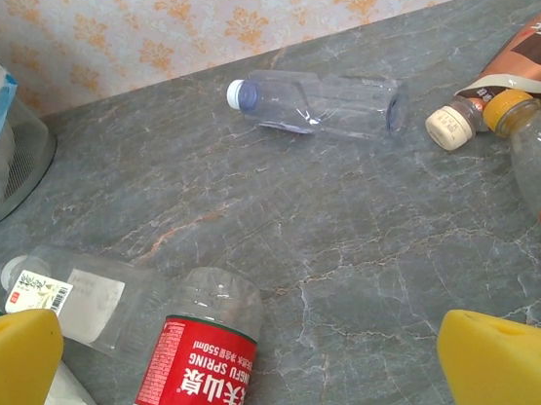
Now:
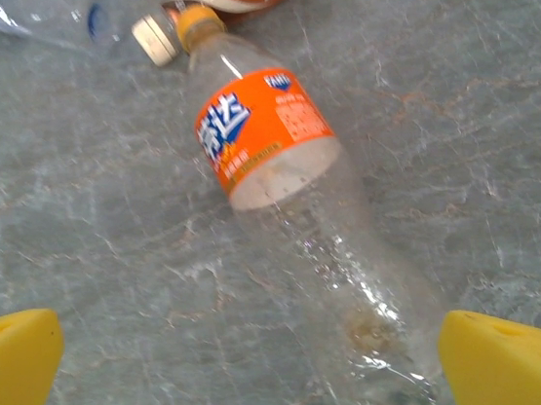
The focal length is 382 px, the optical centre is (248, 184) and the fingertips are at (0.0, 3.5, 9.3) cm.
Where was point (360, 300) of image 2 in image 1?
out of view
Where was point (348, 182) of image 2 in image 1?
out of view
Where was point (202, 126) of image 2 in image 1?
out of view
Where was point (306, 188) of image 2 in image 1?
out of view
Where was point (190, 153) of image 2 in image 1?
[508, 234]
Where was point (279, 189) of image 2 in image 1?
out of view
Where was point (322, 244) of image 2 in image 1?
out of view
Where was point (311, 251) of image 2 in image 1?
out of view
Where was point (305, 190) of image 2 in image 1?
out of view
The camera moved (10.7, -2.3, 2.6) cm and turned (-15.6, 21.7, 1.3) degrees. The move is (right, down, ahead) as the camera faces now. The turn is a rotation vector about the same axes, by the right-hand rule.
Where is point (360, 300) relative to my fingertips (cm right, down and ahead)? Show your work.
In image 1: out of view, so can't triangulate
Estimated depth ≈ 19.7 cm
Right of the camera = (x - centre x) · depth / focal length = (360 - 248) · 19.7 / 382 = 5.8 cm
Down from the camera = (y - centre y) · depth / focal length = (300 - 184) · 19.7 / 382 = 6.0 cm
Offset = (right, down, depth) - fingertips = (5.8, 6.0, 19.7) - (0.0, 3.5, 9.3) = (5.8, 2.5, 10.4) cm
Between the fingers? no
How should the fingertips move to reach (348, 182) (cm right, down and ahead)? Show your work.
In image 1: out of view, so can't triangulate
Estimated depth ≈ 20.1 cm
Right of the camera = (x - centre x) · depth / focal length = (348 - 248) · 20.1 / 382 = 5.3 cm
Down from the camera = (y - centre y) · depth / focal length = (182 - 184) · 20.1 / 382 = -0.1 cm
Offset = (right, down, depth) - fingertips = (5.3, -0.1, 20.1) - (0.0, 3.5, 9.3) = (5.3, -3.6, 10.8) cm
Between the fingers? no
